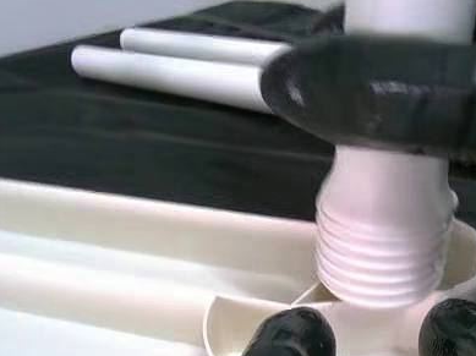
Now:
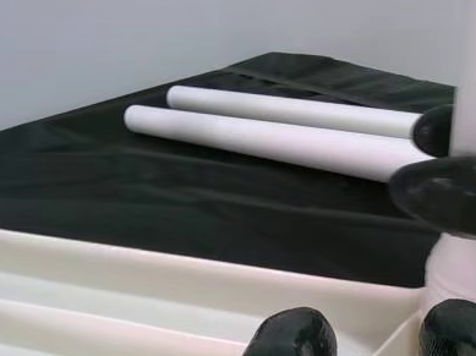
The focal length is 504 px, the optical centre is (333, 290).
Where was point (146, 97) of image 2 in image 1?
[99, 42]
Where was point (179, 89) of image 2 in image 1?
[134, 31]
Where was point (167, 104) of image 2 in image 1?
[119, 45]
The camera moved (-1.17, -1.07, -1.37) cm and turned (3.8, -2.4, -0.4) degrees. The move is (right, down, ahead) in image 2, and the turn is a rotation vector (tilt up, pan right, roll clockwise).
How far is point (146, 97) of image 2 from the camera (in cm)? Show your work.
Match in image 1: (99, 42)
Lens distortion: small
Without the rotation = (99, 42) rotated by (-3.8, 2.4, 0.4) degrees = (132, 85)
Parallax in x = 132 − 146 = -14 px
Pixels from centre = 132 − 333 = -201 px
Depth = (focal length × move right − pixels from centre × move ahead) ÷ parallax = (504 × (-1.17) − (-201) × (-1.37)) ÷ (-14) = (-589.68 − 275.37) ÷ (-14) = -865.05 ÷ (-14) = 61.8 cm
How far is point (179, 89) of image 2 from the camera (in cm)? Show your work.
Match in image 1: (134, 31)
Lens distortion: small
Without the rotation = (134, 31) rotated by (-3.8, 2.4, 0.4) degrees = (165, 74)
Parallax in y = 74 − 89 = -15 px
Pixels from centre = 74 − 290 = -216 px
Depth = (focal length × move down − pixels from centre × move ahead) ÷ parallax = (504 × (-1.07) − (-216) × (-1.37)) ÷ (-15) = (-539.28 − 295.92) ÷ (-15) = -835.2 ÷ (-15) = 55.7 cm
